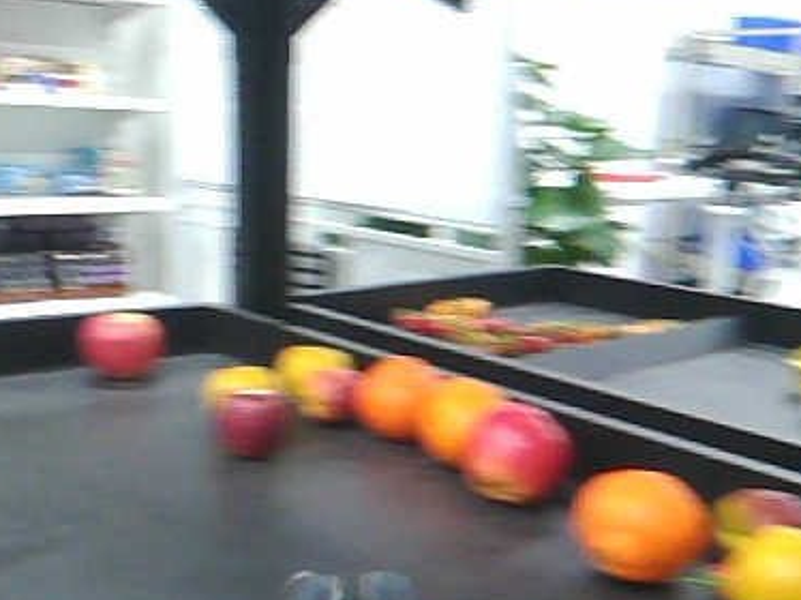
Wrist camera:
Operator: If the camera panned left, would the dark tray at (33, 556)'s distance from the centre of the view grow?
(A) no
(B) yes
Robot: A
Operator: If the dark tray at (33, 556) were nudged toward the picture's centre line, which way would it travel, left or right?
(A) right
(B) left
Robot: A
